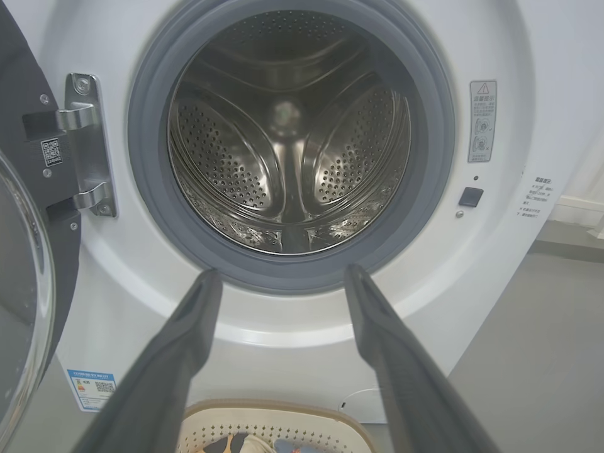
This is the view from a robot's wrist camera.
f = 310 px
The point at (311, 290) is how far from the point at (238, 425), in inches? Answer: 8.9 inches
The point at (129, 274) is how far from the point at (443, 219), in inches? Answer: 14.1 inches
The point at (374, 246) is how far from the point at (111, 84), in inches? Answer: 12.1 inches
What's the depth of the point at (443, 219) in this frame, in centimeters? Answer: 34.8 centimeters
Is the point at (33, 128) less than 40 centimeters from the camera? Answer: Yep
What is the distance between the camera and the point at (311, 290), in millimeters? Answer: 391 millimeters
